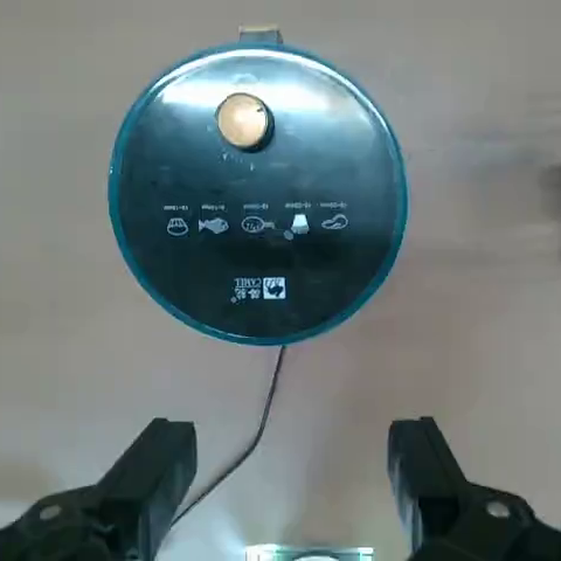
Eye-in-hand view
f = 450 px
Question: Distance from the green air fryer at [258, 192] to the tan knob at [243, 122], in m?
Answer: Approx. 0.048 m

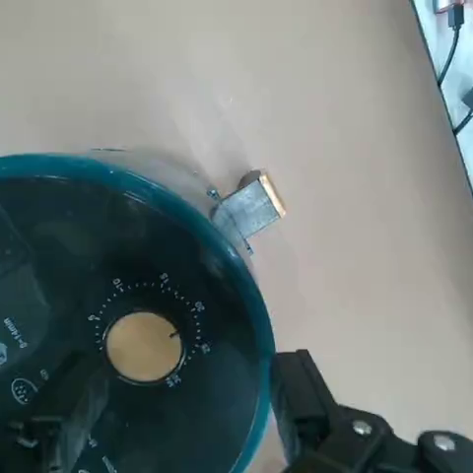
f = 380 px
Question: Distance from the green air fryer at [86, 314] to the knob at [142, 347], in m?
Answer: Approx. 0.034 m

